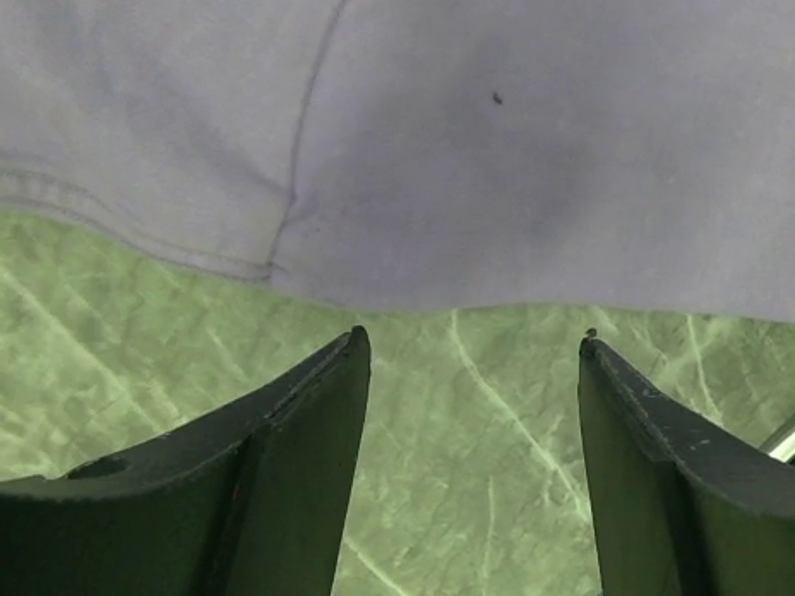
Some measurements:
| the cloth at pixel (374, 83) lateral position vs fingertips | 28mm left |
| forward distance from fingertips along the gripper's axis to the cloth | 70mm |
